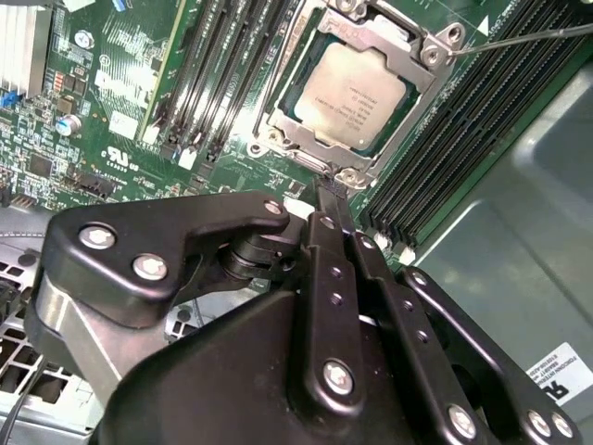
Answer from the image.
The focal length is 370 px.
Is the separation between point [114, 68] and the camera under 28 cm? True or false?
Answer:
True.
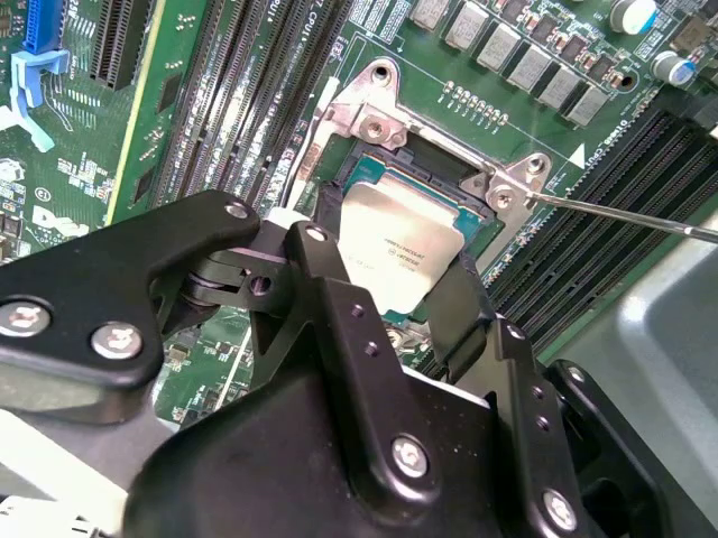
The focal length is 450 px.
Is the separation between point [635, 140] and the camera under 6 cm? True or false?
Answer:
False.
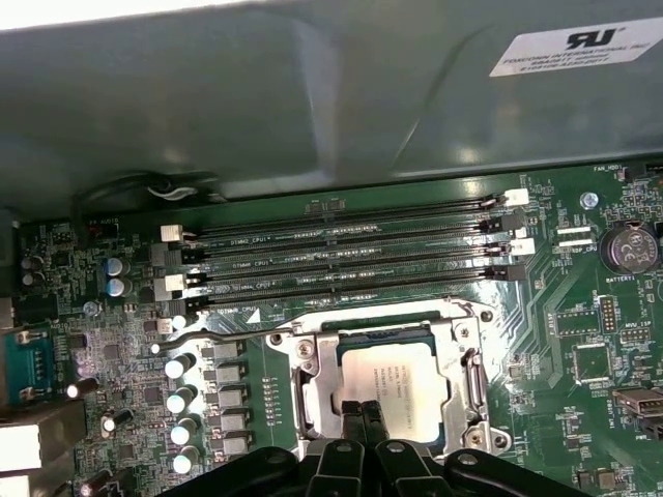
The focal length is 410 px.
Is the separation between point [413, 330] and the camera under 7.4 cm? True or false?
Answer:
False.
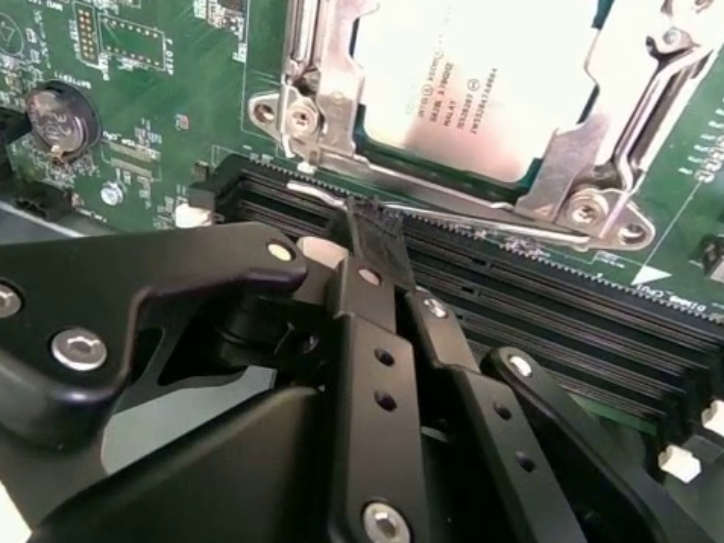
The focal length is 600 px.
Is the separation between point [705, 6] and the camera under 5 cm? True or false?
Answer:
False.
